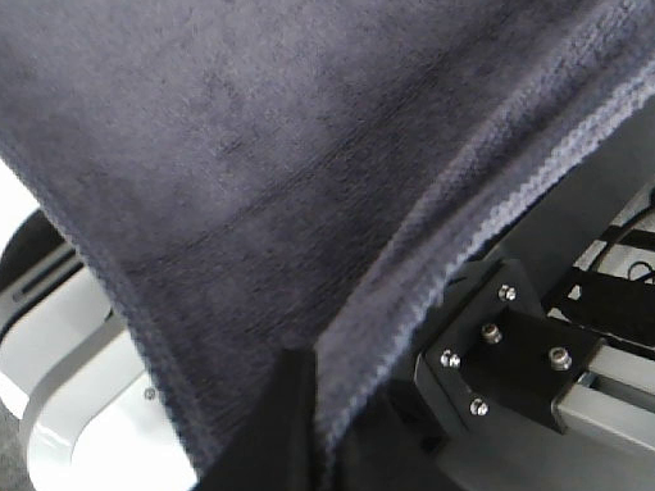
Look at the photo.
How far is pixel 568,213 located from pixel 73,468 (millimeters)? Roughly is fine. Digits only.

401

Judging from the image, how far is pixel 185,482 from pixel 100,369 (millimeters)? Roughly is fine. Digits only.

131

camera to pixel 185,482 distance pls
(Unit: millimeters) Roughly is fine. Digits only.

534

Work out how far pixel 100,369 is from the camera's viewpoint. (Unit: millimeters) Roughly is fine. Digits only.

474

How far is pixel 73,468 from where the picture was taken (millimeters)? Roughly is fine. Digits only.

480

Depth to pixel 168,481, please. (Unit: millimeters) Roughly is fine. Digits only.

524

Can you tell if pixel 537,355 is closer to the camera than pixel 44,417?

Yes

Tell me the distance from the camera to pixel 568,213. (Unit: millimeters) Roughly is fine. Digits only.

418

